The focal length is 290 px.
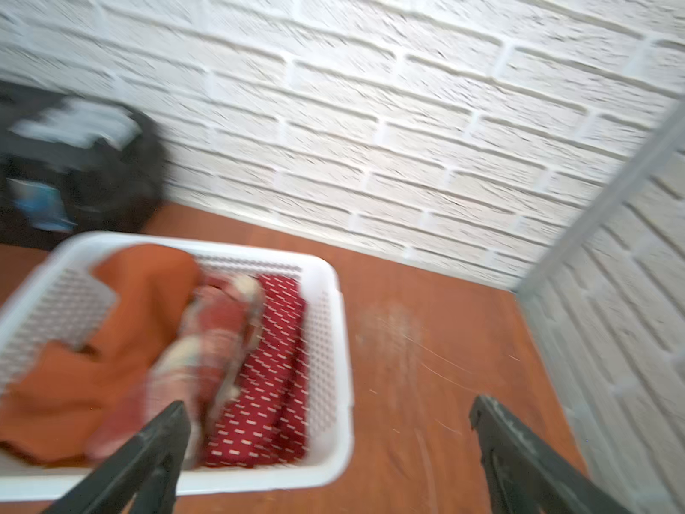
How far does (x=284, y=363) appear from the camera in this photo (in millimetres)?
376

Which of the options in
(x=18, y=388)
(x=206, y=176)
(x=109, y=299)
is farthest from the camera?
(x=206, y=176)

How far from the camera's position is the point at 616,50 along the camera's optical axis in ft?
1.338

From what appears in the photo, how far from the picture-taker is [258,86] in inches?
18.52

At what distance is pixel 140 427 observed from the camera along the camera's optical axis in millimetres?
268

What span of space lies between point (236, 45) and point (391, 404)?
56.3 centimetres

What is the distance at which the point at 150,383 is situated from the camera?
0.288m

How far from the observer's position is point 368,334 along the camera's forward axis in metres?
0.504

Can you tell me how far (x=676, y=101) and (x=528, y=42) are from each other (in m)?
0.242

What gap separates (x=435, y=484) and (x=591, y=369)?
0.306 m

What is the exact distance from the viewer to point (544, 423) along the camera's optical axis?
1.569ft

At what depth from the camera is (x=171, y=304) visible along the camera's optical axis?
367mm

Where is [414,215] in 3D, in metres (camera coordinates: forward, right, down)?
(0.595, 0.149, -0.081)

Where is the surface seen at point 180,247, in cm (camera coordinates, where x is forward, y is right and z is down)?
(38.0, -21.5, -1.2)

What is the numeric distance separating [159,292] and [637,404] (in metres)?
0.644

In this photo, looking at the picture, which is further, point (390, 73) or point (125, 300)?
point (390, 73)

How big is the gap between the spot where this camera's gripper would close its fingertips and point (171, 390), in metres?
0.257

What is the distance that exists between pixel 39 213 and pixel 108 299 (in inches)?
6.49

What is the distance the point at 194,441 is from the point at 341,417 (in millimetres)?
145

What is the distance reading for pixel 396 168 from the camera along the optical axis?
539 millimetres

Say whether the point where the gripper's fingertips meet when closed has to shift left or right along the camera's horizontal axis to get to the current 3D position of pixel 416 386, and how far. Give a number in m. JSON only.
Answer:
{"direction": "right", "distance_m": 0.119}

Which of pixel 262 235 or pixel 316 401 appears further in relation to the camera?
pixel 262 235

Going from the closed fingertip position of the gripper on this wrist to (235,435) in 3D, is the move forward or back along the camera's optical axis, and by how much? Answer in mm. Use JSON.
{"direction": "forward", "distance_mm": 207}

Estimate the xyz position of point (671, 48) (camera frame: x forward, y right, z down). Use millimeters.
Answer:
(400, 454, -268)

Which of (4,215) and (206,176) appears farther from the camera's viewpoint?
(206,176)

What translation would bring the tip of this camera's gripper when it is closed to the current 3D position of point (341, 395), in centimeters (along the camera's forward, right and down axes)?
(22.5, 0.0, 9.3)

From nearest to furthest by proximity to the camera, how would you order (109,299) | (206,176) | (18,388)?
(18,388) → (109,299) → (206,176)
